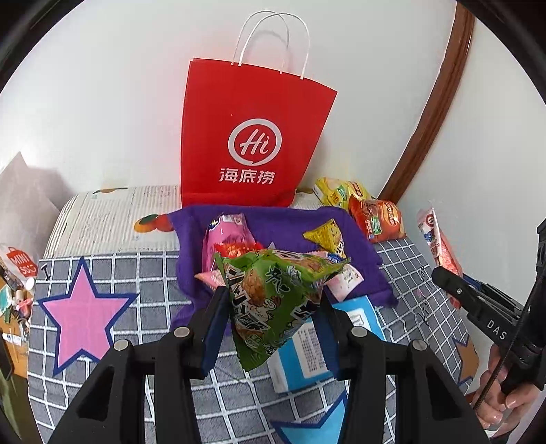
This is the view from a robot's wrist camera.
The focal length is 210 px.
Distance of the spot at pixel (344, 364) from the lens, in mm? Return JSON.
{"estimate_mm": 59}
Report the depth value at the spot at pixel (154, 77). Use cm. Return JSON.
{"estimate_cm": 26.4}
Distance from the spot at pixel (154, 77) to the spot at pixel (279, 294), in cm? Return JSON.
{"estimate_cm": 39.8}
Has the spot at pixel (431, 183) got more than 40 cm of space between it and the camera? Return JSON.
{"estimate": true}
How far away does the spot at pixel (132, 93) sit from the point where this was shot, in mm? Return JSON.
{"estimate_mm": 266}
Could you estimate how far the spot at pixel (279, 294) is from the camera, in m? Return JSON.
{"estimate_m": 0.092}
